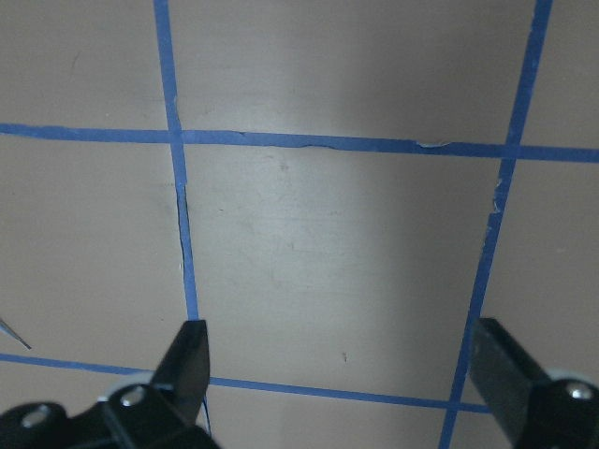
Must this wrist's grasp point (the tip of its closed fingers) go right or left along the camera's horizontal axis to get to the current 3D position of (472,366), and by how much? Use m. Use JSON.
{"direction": "right", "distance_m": 0.043}

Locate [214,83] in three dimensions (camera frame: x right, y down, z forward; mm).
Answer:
(-64, -97, 305)

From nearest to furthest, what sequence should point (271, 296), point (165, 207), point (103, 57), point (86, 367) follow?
point (103, 57), point (165, 207), point (271, 296), point (86, 367)

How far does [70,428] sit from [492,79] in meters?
0.290

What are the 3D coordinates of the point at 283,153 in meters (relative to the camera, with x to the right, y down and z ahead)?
(-0.017, -0.051, 0.320)

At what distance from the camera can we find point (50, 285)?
1.296ft

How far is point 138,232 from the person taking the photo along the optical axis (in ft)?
1.185

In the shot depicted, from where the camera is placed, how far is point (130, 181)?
1.127 feet

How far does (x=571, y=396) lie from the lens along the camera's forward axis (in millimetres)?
96

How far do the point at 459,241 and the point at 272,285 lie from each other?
0.503 ft

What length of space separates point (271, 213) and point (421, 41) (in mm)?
160

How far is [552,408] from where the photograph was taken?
92 mm

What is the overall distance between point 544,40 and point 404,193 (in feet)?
0.423

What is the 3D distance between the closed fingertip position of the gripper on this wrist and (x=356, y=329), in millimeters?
225

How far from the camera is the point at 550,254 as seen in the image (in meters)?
0.328

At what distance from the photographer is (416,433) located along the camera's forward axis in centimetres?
41.6

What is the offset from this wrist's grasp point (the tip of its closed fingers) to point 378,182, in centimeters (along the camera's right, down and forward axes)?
(4.1, -6.8, 16.1)

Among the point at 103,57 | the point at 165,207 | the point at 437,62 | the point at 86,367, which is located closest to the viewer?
the point at 437,62

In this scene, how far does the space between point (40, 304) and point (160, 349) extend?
118 mm

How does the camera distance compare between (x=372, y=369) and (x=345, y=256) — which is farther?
(x=372, y=369)

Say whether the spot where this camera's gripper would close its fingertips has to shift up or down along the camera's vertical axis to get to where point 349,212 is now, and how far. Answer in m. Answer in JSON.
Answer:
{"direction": "up", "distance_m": 0.046}

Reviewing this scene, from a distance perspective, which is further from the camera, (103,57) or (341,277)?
(341,277)

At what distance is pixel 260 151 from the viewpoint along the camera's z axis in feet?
1.054

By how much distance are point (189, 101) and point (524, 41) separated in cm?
22.5

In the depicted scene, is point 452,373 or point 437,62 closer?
point 437,62

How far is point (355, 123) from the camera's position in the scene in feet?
1.001

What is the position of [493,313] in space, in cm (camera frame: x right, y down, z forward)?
(15.1, 7.4, 35.4)
